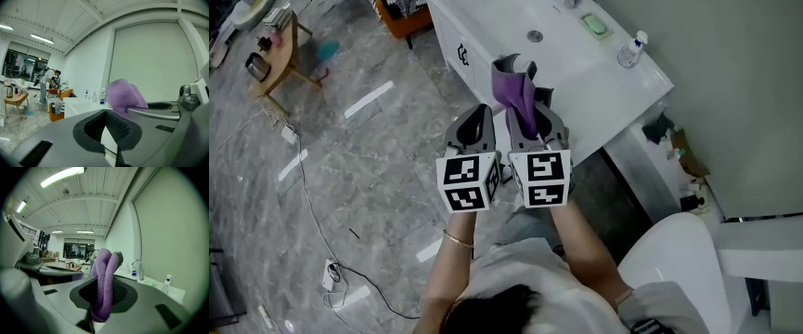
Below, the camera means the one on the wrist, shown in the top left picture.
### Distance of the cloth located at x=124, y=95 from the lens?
10.8 cm

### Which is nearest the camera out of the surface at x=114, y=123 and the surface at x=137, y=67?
the surface at x=114, y=123

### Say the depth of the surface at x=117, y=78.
99.5 cm

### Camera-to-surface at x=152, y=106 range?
10.5 cm

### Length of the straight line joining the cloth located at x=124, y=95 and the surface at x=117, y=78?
91.4 cm

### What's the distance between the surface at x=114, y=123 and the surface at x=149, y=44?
119.1 cm

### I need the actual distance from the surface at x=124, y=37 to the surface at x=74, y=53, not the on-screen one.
213.8 cm

